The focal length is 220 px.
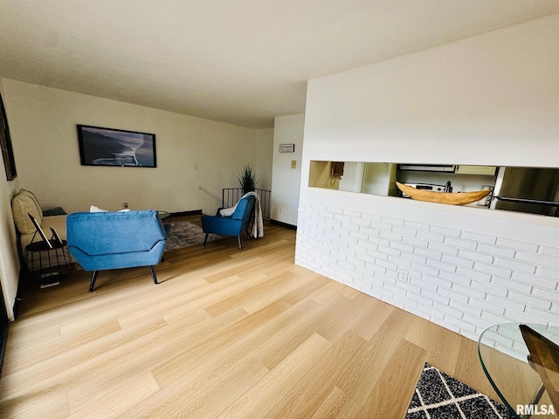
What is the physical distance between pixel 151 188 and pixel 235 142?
2.49 m

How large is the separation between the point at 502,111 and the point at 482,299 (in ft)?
4.84

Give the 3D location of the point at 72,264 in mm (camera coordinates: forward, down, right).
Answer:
(2742, 694, -2595)

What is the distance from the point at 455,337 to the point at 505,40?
233 centimetres

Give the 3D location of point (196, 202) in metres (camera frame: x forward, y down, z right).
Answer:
(5.73, -0.17, -2.18)

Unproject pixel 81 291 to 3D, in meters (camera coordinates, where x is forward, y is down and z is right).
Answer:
(2.23, 0.84, -2.01)

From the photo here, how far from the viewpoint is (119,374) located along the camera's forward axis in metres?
1.40

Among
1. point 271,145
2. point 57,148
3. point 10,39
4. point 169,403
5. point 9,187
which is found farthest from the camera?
point 271,145

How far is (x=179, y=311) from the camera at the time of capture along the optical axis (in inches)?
79.7

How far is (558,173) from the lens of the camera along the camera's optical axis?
5.41 feet

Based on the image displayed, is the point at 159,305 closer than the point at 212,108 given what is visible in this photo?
Yes

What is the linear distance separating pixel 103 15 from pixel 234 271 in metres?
2.65

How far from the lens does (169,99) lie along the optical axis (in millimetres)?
3881

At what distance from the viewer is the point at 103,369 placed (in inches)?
55.9

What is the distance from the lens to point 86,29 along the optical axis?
1.81m

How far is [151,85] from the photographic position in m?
3.17

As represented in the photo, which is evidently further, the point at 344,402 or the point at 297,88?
the point at 297,88

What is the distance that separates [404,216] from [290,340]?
1.56 metres

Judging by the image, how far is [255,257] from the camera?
10.8ft

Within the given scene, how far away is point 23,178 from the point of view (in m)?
3.45

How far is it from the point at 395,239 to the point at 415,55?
170 cm

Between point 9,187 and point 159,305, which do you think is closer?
point 159,305

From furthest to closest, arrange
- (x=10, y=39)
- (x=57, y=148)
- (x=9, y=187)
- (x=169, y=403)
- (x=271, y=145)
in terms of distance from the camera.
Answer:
(x=271, y=145) > (x=57, y=148) > (x=9, y=187) > (x=10, y=39) > (x=169, y=403)
